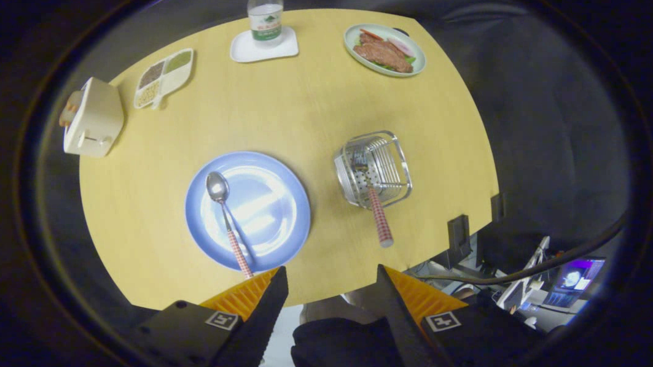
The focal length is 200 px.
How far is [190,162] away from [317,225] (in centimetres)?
26.3

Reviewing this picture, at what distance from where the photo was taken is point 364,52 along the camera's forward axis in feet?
1.102

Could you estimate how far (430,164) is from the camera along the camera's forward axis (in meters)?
0.373

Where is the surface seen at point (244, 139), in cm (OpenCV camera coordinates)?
(-14.1, -8.9, 32.1)

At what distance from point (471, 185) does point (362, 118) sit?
314 mm

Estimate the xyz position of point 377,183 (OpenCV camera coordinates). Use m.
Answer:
(0.088, -0.001, 0.343)

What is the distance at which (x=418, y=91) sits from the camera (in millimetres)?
381

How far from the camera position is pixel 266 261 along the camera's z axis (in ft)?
0.996

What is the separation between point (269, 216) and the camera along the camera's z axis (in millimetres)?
315

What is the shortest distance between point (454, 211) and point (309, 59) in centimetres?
48.7

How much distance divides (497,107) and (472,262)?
1258mm

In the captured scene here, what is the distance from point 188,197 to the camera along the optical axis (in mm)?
273

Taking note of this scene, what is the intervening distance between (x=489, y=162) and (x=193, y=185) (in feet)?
2.179

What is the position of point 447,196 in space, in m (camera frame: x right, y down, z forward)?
(0.259, 0.030, 0.377)

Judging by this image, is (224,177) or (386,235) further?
(224,177)

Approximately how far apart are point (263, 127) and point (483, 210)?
554mm

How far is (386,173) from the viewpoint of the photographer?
0.346 metres

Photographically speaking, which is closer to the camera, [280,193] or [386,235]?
[386,235]

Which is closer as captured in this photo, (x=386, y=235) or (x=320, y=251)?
(x=386, y=235)

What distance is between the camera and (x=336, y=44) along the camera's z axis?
35.5cm

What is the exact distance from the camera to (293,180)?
30.1 centimetres
